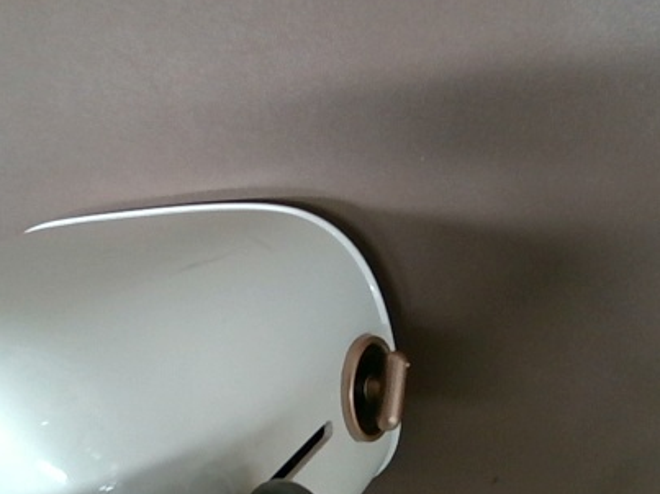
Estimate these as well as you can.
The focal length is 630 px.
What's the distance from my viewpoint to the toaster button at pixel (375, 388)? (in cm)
about 22.9 cm
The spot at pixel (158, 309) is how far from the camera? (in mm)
about 178 mm
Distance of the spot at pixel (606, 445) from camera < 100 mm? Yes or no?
no
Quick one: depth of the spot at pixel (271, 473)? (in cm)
about 17.7 cm
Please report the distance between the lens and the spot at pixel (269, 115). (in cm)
about 27.0 cm
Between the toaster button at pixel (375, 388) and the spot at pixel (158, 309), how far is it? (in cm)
about 8.9 cm
